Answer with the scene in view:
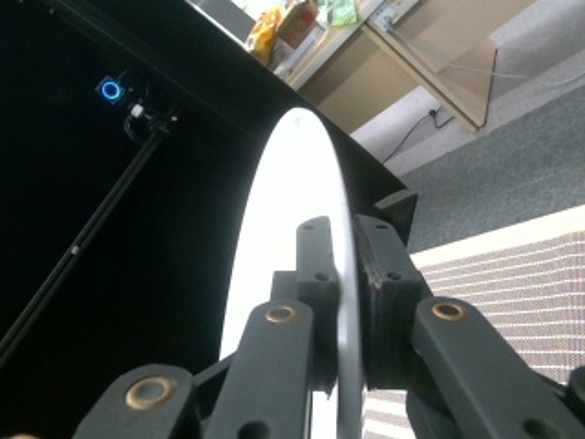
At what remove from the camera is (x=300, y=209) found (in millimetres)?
211

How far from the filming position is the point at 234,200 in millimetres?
1558

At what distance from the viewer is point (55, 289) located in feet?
3.811

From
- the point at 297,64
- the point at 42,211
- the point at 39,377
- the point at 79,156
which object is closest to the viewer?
the point at 39,377

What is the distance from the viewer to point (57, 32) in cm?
134.7

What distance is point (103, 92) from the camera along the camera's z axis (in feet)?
4.429

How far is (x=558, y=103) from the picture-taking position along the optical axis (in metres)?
1.348

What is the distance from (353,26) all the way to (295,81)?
374 mm

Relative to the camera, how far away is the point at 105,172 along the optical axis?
134.5 centimetres

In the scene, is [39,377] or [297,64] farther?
[297,64]

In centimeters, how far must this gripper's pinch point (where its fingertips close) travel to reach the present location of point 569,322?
31.2

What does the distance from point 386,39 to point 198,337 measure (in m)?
1.270

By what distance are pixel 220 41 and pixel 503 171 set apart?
110.0cm

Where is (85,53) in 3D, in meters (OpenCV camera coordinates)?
(-0.712, -0.569, 1.381)

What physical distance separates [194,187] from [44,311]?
616 millimetres

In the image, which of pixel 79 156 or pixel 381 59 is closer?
pixel 79 156

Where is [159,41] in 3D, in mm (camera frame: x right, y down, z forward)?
(-454, -613, 1375)

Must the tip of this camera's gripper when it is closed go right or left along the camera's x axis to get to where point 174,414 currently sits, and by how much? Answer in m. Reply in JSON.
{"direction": "left", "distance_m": 0.027}

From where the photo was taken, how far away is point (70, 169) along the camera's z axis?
129.2 cm

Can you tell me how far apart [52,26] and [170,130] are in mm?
498

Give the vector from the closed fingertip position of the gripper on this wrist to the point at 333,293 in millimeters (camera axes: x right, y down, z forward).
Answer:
(-4, 8, -35)

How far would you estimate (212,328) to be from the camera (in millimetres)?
1405

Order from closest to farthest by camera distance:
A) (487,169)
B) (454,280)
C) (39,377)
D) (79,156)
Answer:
1. (454,280)
2. (39,377)
3. (79,156)
4. (487,169)

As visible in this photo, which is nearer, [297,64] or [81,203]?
[81,203]

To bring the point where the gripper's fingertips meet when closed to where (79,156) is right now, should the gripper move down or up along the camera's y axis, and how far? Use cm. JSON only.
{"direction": "up", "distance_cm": 21.3}

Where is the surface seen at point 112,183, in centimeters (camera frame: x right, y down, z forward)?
(-60.2, -11.9, 134.8)

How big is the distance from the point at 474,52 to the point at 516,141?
0.564 m
